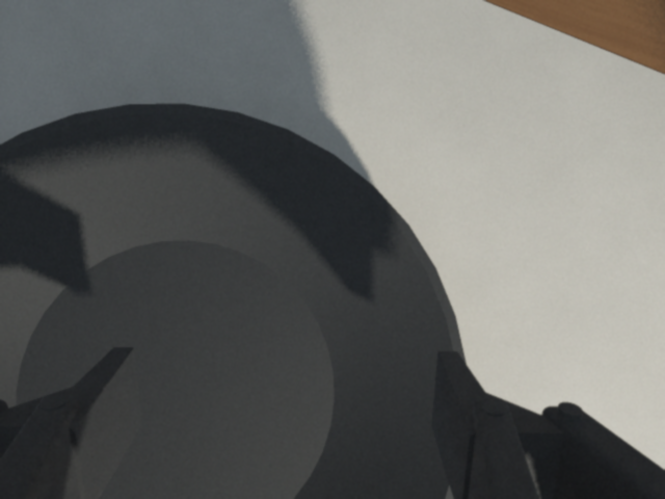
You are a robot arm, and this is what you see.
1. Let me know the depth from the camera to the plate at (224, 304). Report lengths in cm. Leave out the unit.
16.6
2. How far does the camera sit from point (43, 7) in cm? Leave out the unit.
16.8
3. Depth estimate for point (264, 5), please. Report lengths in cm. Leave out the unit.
17.6
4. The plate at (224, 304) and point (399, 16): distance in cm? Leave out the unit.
11.4
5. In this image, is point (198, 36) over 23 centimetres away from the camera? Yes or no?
No.
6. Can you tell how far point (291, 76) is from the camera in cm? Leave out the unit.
17.5
